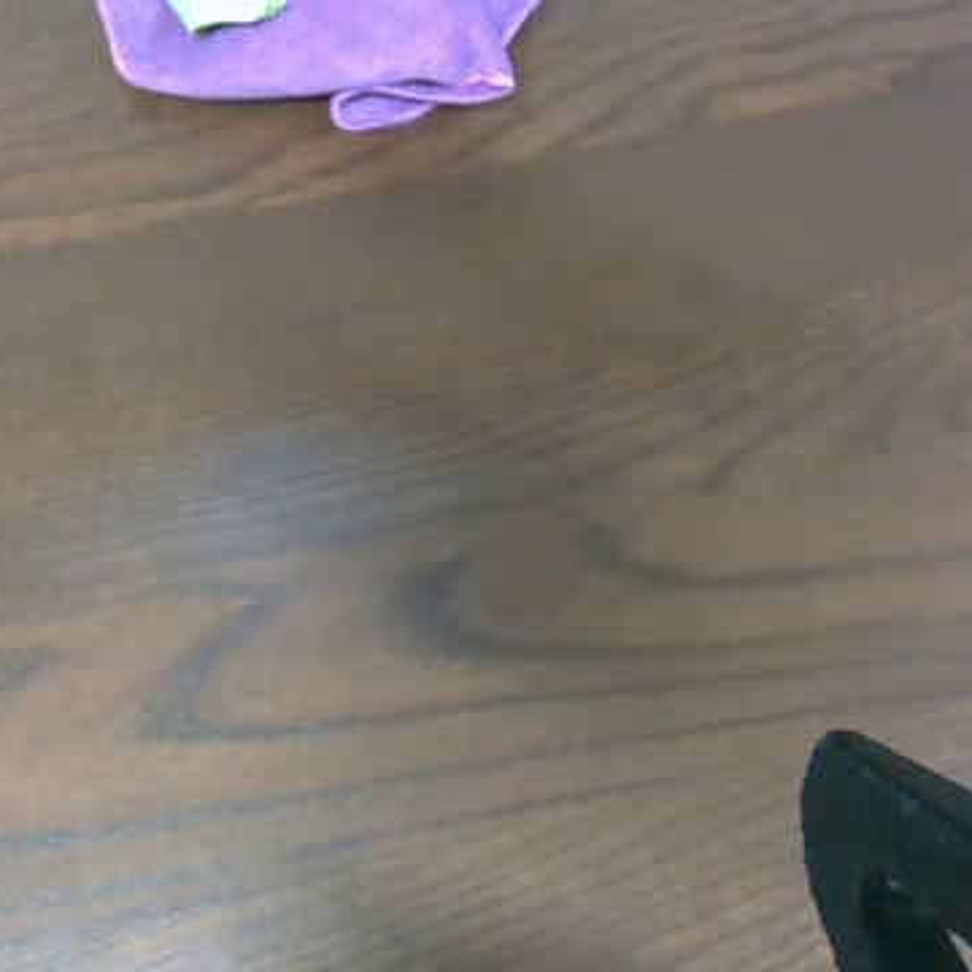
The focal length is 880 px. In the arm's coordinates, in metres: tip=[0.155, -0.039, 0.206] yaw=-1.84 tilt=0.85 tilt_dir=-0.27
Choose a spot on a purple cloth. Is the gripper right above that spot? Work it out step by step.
Purple cloth: pixel (400, 55)
Where the gripper would land: (365, 847)
Gap right in the image ≈ 0.013 m
Gap up in the image ≈ 0.319 m
Image right, in the arm's axes = (cos(yaw), sin(yaw)) = (cos(-1.84), sin(-1.84)) = (-0.266, -0.964)
Image up, in the arm's axes = (-sin(yaw), cos(yaw)) = (0.964, -0.266)
Move = gap right · image right + gap up · image up = 0.013 · (-0.266, -0.964) + 0.319 · (0.964, -0.266) = (0.304, -0.097) m
New position = tip + move = (0.155, -0.039) + (0.304, -0.097) = (0.459, -0.136) m
Distance to move = √(0.304² + (-0.097)²) = 0.319 m
Lined up (within 0.02 m)? 0.319 ≥ 0.02, so no
